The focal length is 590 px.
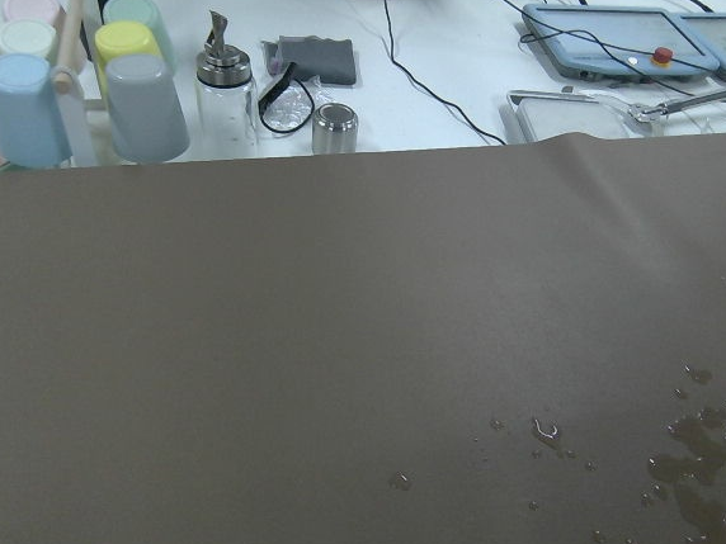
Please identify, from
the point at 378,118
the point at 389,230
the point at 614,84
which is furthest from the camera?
the point at 614,84

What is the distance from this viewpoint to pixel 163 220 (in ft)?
1.64

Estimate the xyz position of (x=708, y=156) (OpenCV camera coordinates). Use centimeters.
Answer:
(38.8, -13.0, 65.4)

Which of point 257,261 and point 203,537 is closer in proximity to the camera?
point 203,537

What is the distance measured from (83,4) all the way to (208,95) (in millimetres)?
169

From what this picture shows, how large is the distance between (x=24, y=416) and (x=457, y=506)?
0.27 m

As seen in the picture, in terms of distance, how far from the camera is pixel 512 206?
0.56 metres

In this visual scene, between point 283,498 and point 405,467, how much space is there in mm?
78

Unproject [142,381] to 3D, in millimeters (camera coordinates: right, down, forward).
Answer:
(-147, 73, 396)

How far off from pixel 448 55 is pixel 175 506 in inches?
33.14

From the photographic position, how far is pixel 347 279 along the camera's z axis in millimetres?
476

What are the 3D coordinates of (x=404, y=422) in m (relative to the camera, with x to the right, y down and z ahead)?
(0.028, 0.101, 0.394)

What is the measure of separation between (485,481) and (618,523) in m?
0.09

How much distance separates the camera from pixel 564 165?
608mm

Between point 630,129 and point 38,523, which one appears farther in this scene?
point 630,129

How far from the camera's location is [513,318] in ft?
1.53

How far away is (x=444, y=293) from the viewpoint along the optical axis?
0.48m

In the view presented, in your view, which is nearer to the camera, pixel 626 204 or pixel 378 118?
pixel 626 204

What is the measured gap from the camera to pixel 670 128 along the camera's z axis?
875mm

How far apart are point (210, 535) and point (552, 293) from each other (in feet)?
1.04

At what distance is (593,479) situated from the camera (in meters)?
0.38

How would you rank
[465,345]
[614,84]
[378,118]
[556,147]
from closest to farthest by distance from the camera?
[465,345]
[556,147]
[378,118]
[614,84]

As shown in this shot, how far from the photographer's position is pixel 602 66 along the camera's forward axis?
3.090 feet
